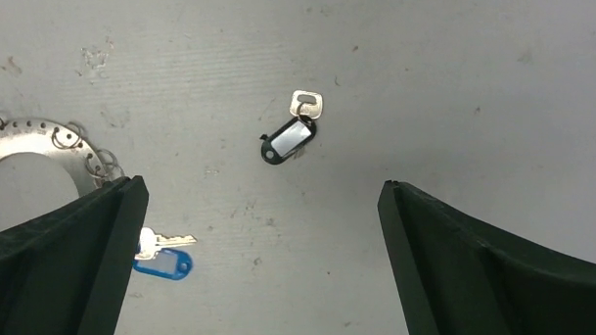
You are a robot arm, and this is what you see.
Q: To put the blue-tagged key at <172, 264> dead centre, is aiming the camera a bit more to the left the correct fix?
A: yes
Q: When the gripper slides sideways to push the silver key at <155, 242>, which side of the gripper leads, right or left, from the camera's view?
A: left
